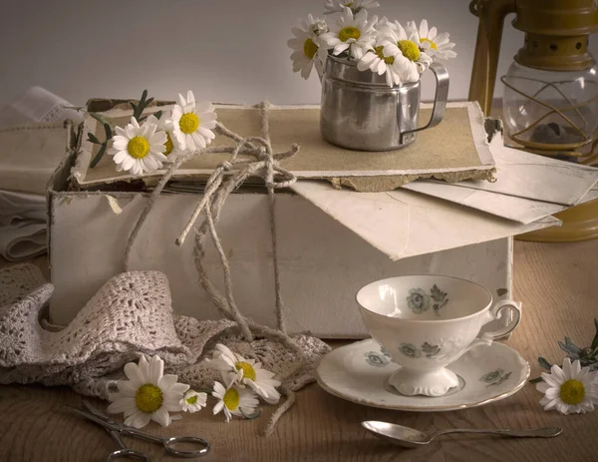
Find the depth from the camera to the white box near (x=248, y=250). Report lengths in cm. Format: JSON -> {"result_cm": 102.8}
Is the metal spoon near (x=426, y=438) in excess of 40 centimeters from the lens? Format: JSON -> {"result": true}
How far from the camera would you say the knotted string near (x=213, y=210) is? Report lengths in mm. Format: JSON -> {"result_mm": 1005}
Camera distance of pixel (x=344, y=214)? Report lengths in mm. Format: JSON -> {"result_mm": 982}
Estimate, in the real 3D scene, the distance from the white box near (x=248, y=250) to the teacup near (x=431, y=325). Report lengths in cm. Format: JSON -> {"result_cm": 17.7}
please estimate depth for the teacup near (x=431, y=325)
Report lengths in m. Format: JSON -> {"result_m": 0.902}
